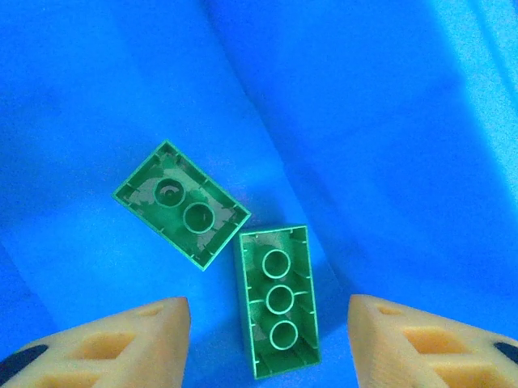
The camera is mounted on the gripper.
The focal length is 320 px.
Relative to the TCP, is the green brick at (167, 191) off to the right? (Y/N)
N
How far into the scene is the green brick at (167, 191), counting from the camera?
13.1 cm
